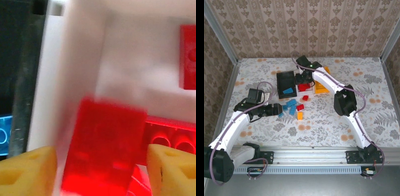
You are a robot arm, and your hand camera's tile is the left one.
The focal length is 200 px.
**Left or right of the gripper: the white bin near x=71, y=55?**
Left, I think.

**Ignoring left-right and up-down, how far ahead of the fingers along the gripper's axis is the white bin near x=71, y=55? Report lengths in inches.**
I'd say 1.1 inches.

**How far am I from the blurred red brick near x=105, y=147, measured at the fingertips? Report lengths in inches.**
Distance is 0.3 inches.

